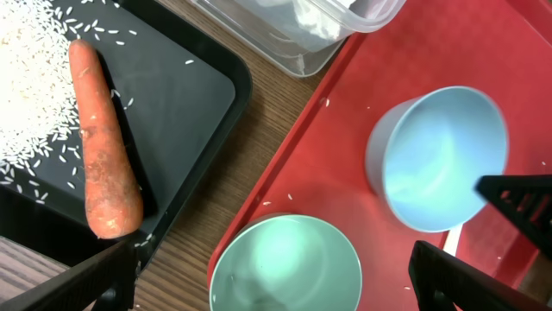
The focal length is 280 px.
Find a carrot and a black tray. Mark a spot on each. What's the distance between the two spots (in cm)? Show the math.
Carrot: at (114, 203), depth ≈ 19.9 cm
Black tray: at (178, 120), depth ≈ 23.5 cm
Offset in the image plane ≈ 7.2 cm
Depth offset = 23.5 - 19.9 = 3.6 cm
Straight-line distance = √(offset in the image plane² + depth offset²) = √(7.2² + 3.6²) = 8.0 cm
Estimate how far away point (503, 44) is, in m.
0.285
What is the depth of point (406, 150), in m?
0.266
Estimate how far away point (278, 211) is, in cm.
25.7
